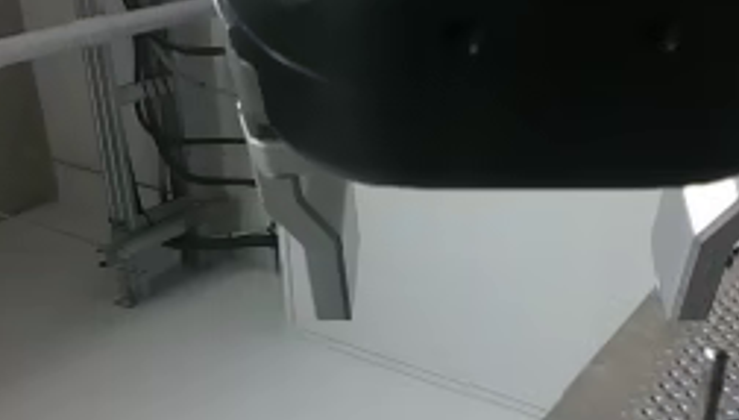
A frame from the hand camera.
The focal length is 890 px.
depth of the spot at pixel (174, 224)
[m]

2.18

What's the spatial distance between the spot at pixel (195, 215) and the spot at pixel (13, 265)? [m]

0.52

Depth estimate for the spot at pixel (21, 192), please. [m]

2.66

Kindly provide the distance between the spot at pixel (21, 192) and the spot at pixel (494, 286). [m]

1.59

